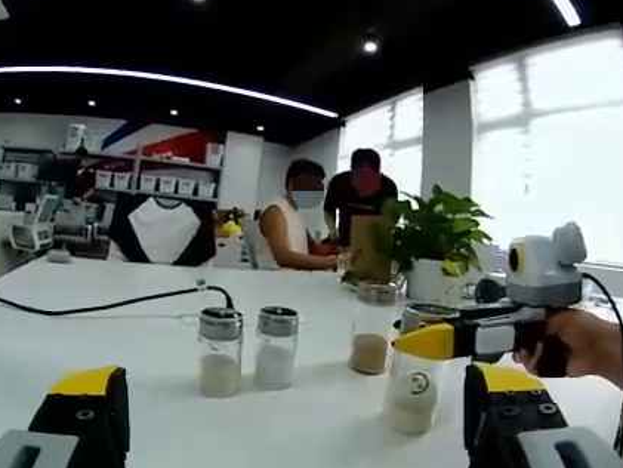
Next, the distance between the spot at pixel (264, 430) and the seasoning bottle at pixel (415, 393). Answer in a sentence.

The segment joining the spot at pixel (264, 430) and the seasoning bottle at pixel (415, 393) has a length of 5.3 in.

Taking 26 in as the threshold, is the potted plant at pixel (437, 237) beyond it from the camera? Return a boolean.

true

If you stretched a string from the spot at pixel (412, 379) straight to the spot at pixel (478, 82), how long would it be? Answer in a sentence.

The actual distance between the spot at pixel (412, 379) and the spot at pixel (478, 82) is close to 119.0 in.

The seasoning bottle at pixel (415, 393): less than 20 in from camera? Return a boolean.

true

